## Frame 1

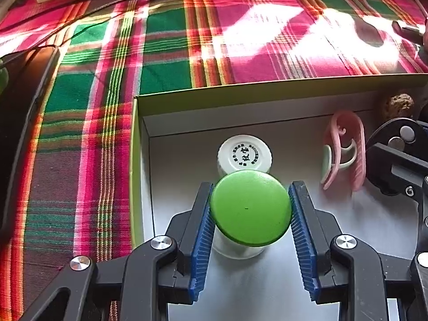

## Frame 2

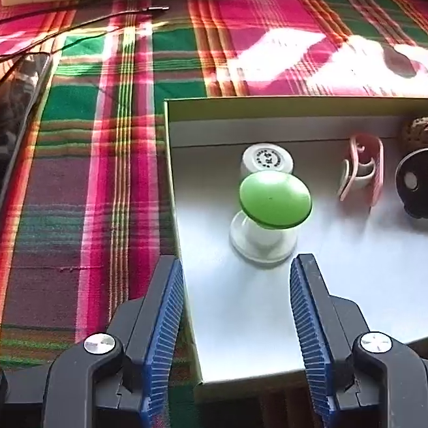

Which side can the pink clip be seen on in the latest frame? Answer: Right
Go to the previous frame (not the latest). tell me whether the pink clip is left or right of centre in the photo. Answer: Right
